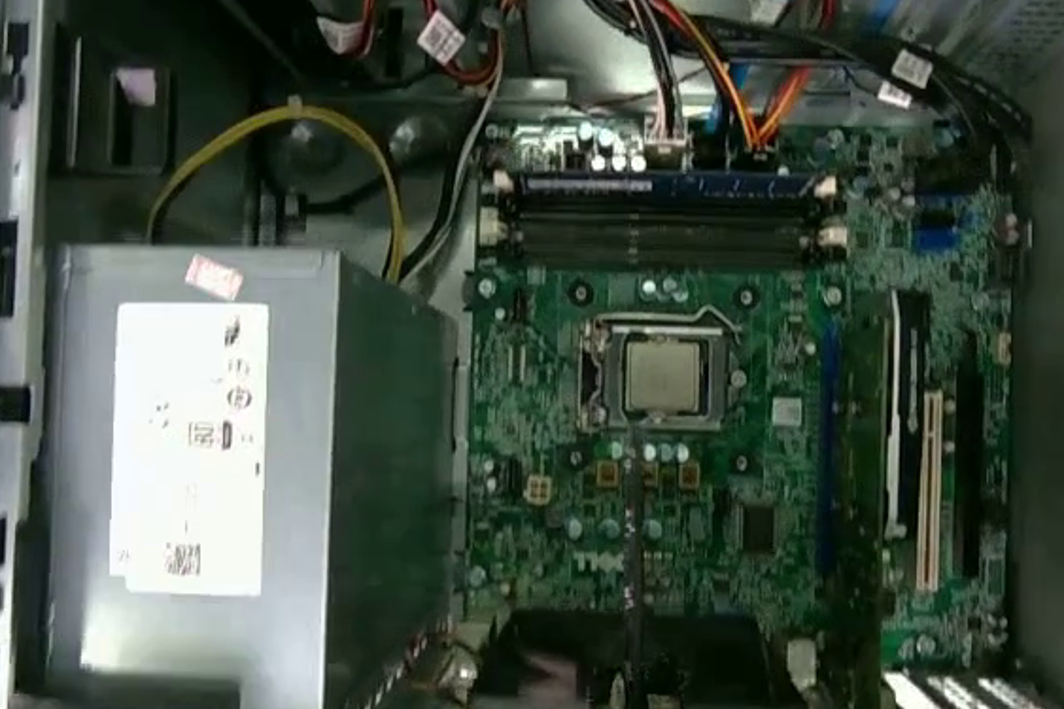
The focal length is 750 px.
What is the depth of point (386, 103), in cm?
35.8
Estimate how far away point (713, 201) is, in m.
0.335
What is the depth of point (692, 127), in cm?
34.0
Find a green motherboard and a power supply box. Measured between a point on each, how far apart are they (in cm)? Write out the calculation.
Green motherboard: pixel (764, 380), depth ≈ 34.0 cm
Power supply box: pixel (246, 466), depth ≈ 20.3 cm
Gap across the image ≈ 17.4 cm
Depth gap = 34.0 − 20.3 = 13.7 cm
Straight-line distance = √(gap across the image² + depth gap²) = √(17.4² + 13.7²) = 22.1 cm
